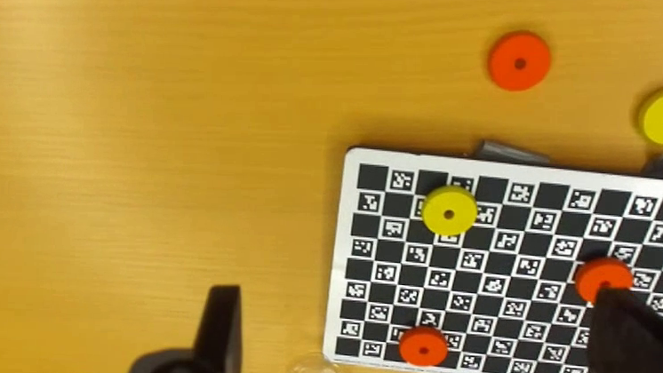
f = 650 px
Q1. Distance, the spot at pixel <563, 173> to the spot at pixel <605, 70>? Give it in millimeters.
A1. Around 69 mm

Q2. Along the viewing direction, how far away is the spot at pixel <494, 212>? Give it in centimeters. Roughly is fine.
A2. Around 46 cm

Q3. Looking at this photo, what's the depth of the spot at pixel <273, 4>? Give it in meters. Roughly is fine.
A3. Around 0.42 m

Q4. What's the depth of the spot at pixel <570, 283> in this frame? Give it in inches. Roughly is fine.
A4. Around 19 in

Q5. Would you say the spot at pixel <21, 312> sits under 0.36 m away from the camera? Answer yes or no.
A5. No

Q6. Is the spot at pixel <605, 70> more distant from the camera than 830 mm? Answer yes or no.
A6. No

